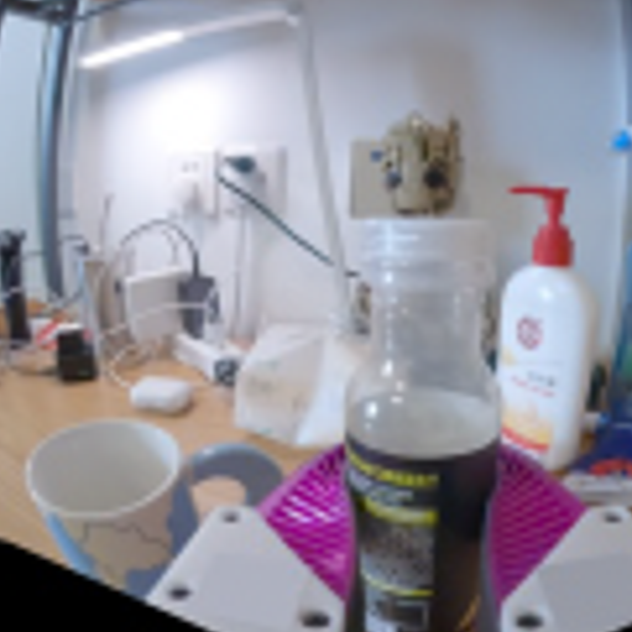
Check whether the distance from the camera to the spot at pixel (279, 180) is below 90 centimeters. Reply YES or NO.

YES

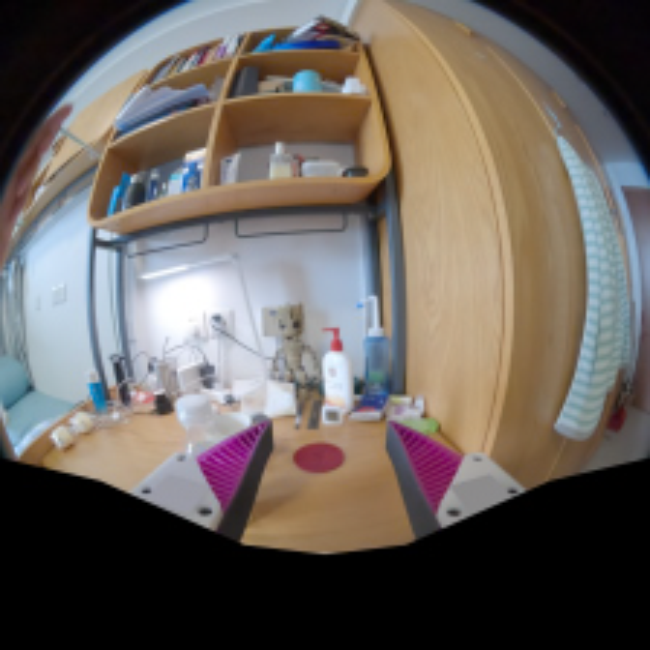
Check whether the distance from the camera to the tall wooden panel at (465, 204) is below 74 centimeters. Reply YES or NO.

YES

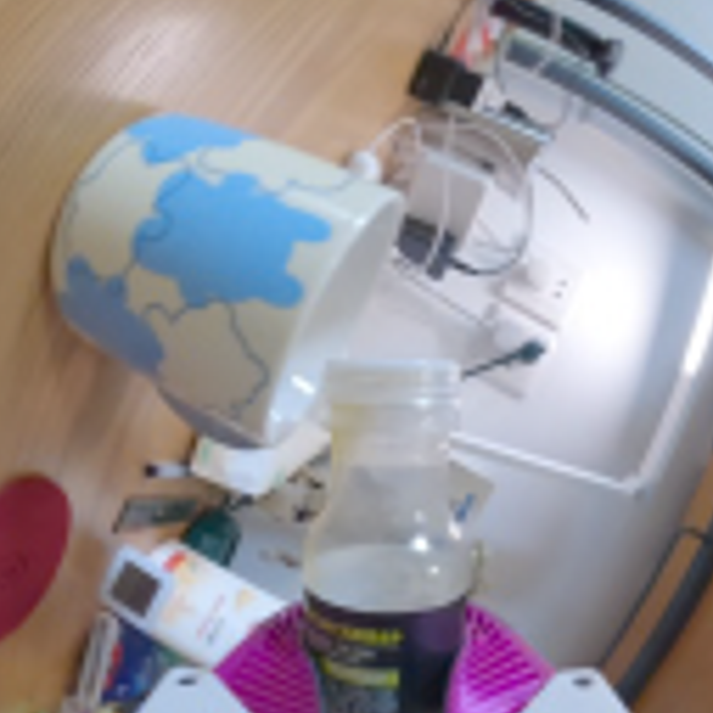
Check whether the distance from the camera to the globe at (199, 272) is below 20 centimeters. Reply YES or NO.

YES

